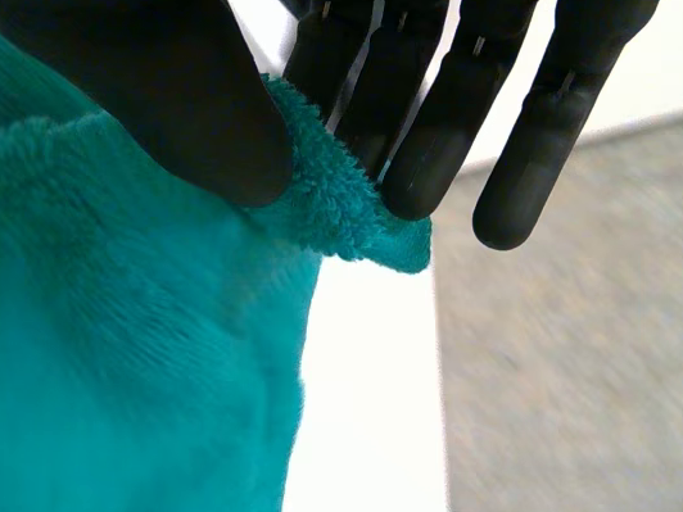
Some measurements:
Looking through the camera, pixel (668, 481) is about 54 centimetres away.
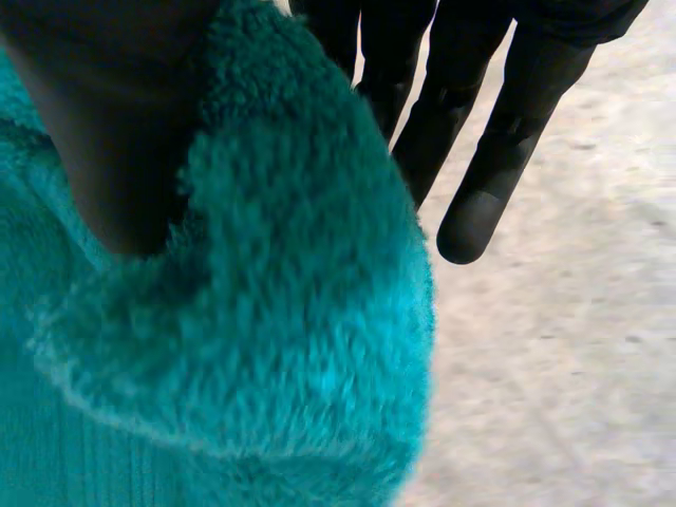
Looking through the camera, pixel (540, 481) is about 48 centimetres away.
